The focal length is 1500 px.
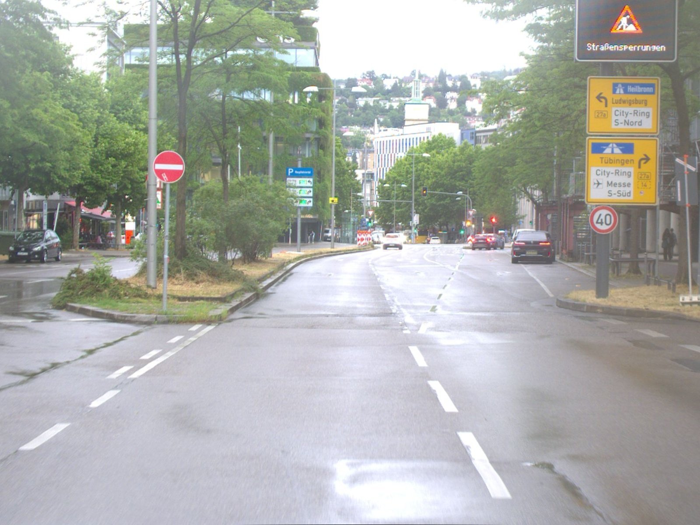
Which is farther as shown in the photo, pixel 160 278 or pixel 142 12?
pixel 142 12

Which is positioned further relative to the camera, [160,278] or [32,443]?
[160,278]

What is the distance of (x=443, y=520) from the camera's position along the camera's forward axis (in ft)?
27.1

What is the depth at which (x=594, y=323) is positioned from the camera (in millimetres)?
26011

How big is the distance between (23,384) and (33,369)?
229cm

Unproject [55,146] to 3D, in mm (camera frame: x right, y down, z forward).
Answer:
(-14404, -5626, 73499)

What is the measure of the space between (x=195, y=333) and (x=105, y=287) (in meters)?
8.38

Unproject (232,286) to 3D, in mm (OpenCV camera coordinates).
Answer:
(-2733, 556, 34874)

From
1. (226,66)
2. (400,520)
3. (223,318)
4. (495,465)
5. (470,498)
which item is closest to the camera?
(400,520)

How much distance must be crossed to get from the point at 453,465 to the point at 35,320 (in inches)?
690

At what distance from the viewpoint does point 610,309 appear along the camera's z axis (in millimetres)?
29574

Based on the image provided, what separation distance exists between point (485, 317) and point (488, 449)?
54.9ft

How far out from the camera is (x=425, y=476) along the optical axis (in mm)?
9642

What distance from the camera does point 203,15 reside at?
40.5 meters

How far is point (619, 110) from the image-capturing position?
3136 cm

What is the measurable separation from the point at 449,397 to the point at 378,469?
15.7ft

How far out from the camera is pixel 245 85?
46549mm

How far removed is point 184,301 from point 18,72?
33373mm

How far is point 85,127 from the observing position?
73.8 m

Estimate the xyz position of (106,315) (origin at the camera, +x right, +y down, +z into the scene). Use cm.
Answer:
(-458, 99, 2814)

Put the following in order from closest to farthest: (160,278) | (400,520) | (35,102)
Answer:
(400,520) < (160,278) < (35,102)

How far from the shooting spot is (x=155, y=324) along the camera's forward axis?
85.3 feet

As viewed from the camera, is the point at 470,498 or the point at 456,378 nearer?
the point at 470,498
